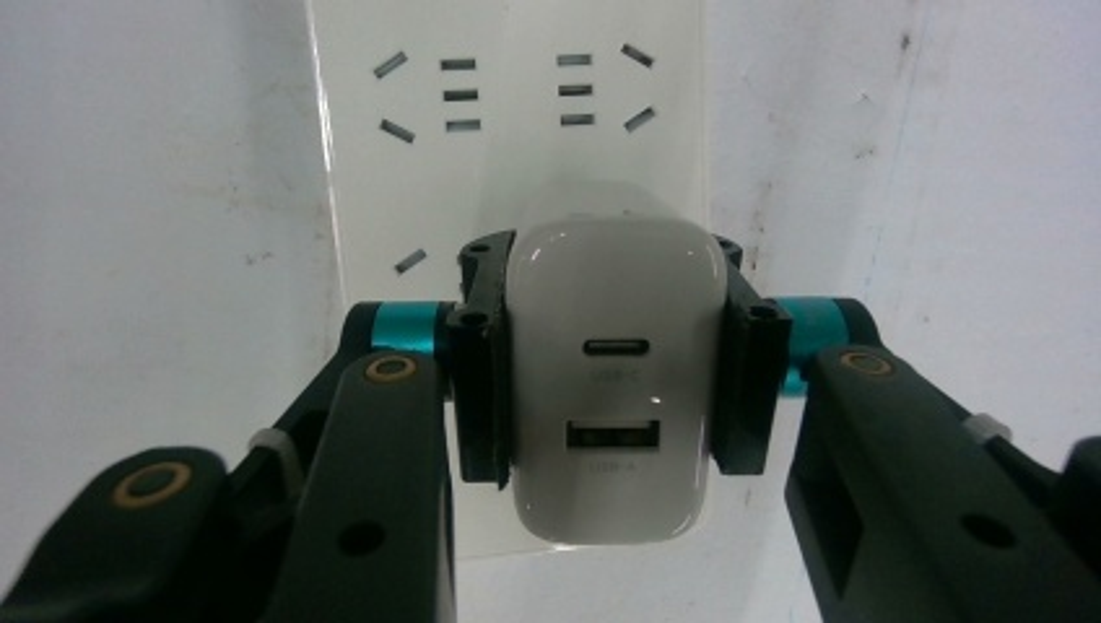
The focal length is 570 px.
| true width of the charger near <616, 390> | 3.1 centimetres |
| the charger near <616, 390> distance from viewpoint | 8.9 centimetres |
